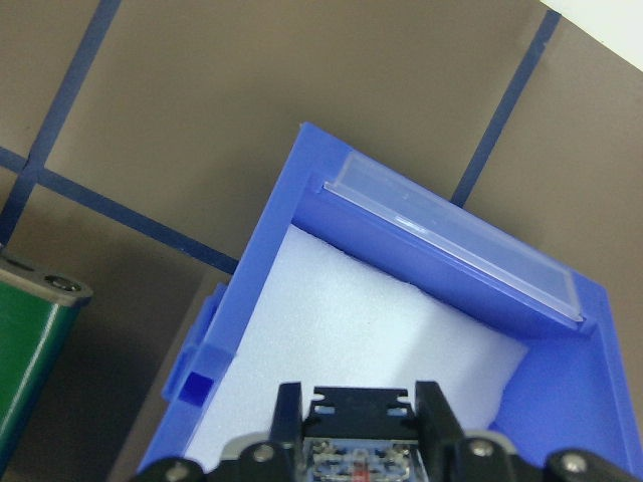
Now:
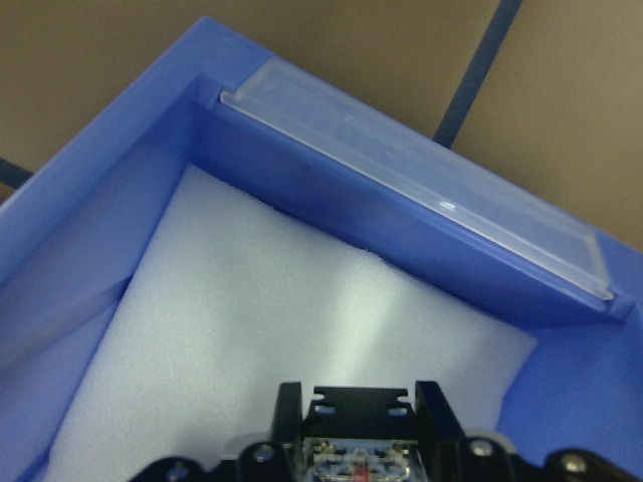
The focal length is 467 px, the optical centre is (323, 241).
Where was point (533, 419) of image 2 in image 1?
[526, 405]
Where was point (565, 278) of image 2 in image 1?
[549, 306]
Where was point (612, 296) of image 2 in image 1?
[582, 319]
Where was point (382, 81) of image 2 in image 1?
[415, 155]
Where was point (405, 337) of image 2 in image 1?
[433, 346]
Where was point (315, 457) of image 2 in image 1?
moved
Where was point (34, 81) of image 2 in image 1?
[160, 154]
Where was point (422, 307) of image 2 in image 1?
[446, 324]
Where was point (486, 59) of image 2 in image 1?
[492, 139]
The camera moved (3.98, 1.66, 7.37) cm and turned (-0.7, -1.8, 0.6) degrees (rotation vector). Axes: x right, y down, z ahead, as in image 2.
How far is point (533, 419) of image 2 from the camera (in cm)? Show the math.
In image 1: (526, 405)
Lens distortion: small
Without the rotation = (526, 405) rotated by (0.7, 1.8, -0.6) degrees = (544, 399)
Parallax in y = 399 - 419 = -20 px
Pixels from centre = 399 - 241 = 158 px
Depth = (focal length · move down - pixels from centre · move ahead) / parallax = (467 · 1.66 - 158 · 7.37) / (-20) = (775.22 - 1164.46) / (-20) = -389.24 / (-20) = 19.5 cm
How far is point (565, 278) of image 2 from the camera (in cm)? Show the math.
In image 1: (549, 306)
Lens distortion: small
Without the rotation = (549, 306) rotated by (0.7, 1.8, -0.6) degrees = (568, 299)
Parallax in y = 299 - 278 = 21 px
Pixels from centre = 299 - 241 = 58 px
Depth = (focal length · move down - pixels from centre · move ahead) / parallax = (467 · 1.66 - 58 · 7.37) / 21 = (775.22 - 427.46) / 21 = 347.76 / 21 = 16.6 cm
